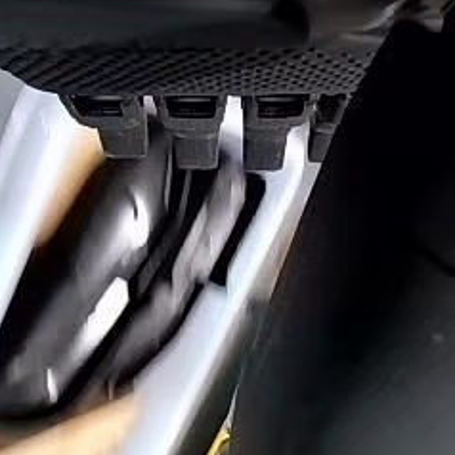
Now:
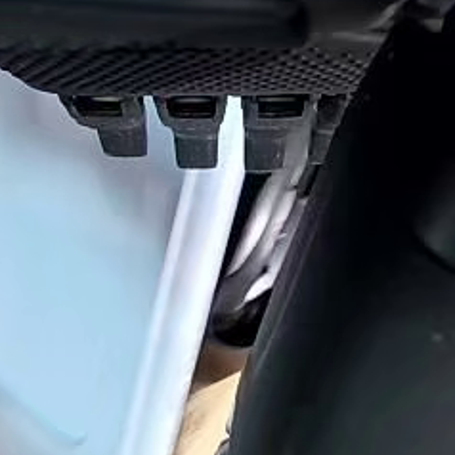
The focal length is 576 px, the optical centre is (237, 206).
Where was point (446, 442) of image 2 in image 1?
on the gripper
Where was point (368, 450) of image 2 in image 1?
on the gripper
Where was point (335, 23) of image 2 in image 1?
on the gripper
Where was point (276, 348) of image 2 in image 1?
on the gripper
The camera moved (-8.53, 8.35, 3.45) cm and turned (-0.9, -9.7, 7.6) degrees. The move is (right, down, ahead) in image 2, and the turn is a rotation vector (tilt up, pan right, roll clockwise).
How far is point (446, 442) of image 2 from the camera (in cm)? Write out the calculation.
Same point in image 1: it moves with the camera, so can't triangulate
Estimated depth ≈ 6.0 cm
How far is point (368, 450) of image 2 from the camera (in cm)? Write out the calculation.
Same point in image 1: it moves with the camera, so can't triangulate
Estimated depth ≈ 6.2 cm
